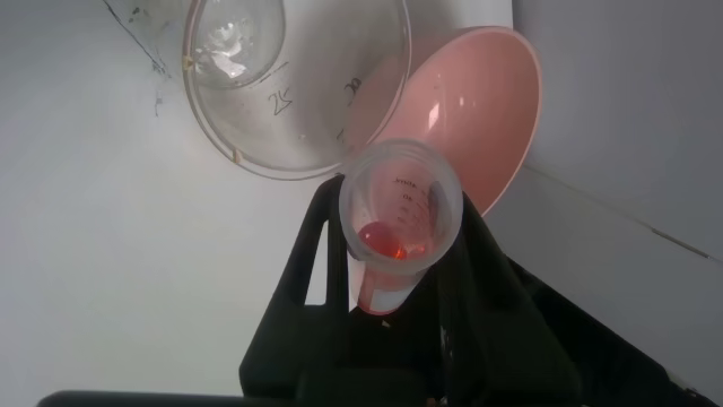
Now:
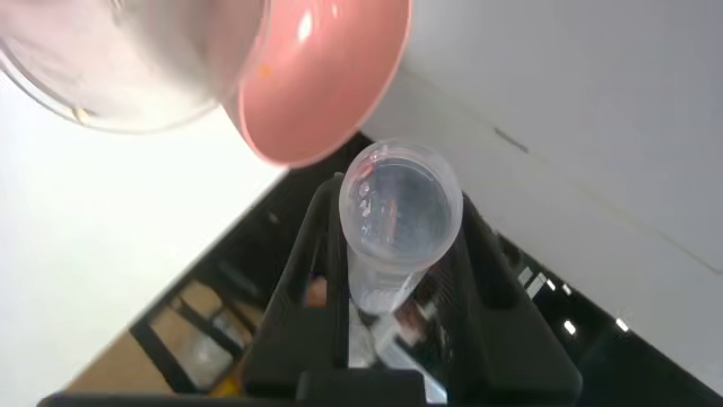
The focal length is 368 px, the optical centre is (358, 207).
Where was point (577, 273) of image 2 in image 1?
out of view
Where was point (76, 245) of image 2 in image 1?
[209, 304]
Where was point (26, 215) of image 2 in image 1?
[180, 267]
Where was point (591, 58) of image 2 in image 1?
out of view
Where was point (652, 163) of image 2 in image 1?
out of view
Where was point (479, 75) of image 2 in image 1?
[624, 162]
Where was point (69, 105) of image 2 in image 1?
[235, 138]
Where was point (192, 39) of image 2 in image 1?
[334, 124]
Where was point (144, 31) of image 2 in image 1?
[297, 116]
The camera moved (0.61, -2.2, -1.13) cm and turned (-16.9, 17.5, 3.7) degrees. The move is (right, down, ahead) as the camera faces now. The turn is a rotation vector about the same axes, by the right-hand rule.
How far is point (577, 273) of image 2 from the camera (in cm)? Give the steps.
Same point in image 1: out of view, so can't triangulate
Depth by eye ≈ 54.7 cm
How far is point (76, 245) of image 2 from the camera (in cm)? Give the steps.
Same point in image 1: (209, 304)
Lens distortion: small
Without the rotation = (209, 304) rotated by (16.9, -17.5, -3.7) degrees = (69, 215)
Shift in y = 215 - 245 = -30 px
Pixels from centre = 215 - 207 = 8 px
Depth = (focal length * move down - pixels from centre * move ahead) / shift = (368 * (-2.2) - 8 * (-1.13)) / (-30) = (-809.6 - (-9.04)) / (-30) = -800.56 / (-30) = 26.7 cm
